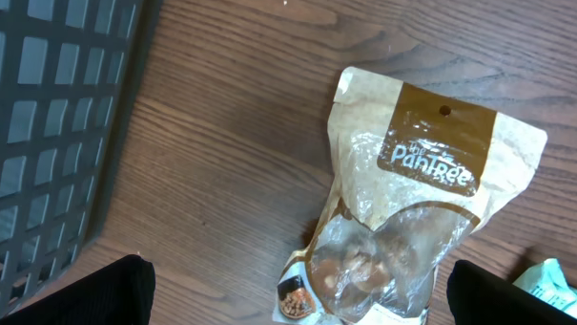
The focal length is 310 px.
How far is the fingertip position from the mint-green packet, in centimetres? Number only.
22.8
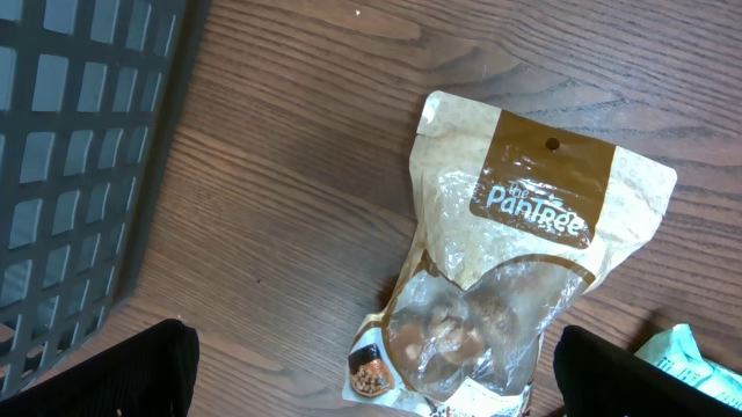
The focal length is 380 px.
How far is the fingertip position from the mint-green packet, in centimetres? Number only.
22.8
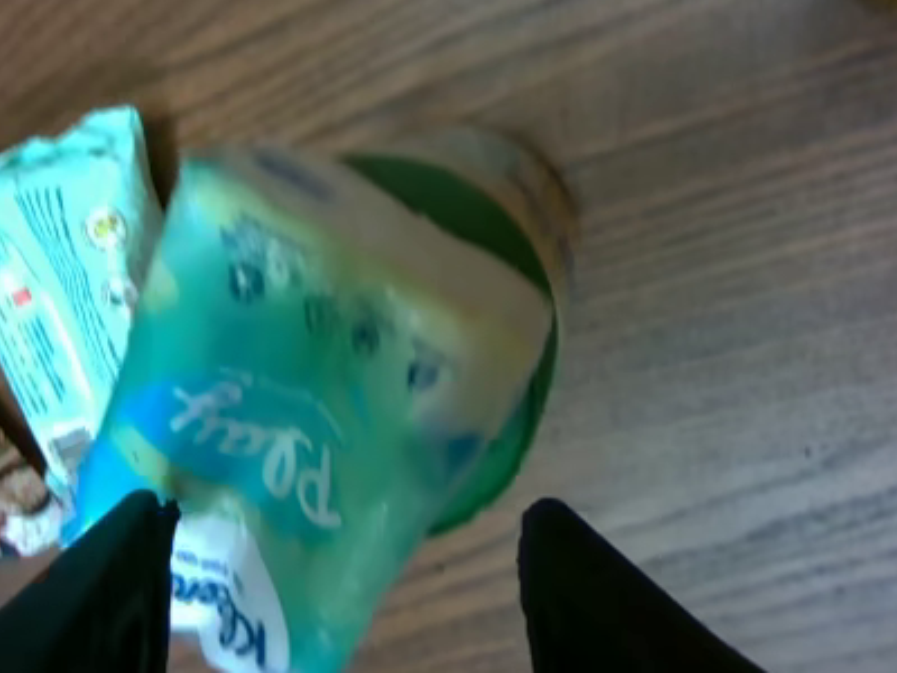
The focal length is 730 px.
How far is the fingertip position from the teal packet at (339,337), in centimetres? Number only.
2.8
